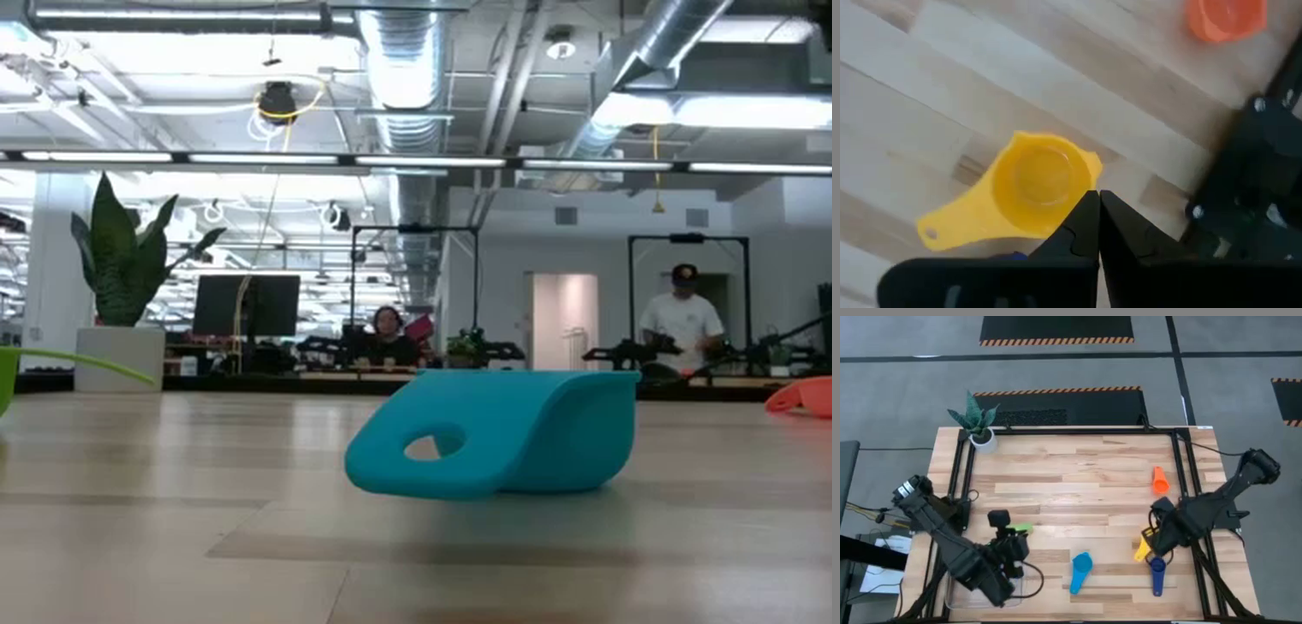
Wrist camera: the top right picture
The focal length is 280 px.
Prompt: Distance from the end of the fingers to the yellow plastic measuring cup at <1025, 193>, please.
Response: It measures 5.4 in.

